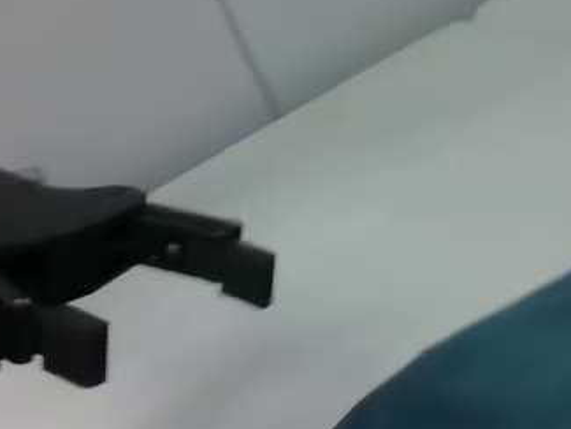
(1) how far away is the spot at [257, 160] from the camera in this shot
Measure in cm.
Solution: 76.8 cm or so.
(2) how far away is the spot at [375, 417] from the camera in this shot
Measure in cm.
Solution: 41.7 cm or so.
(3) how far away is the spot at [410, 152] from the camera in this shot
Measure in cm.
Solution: 66.1 cm or so.
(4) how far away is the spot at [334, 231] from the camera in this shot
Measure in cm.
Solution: 61.3 cm or so.
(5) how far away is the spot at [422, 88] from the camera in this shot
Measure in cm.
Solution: 74.5 cm or so.
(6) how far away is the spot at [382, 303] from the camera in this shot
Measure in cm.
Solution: 52.0 cm or so.
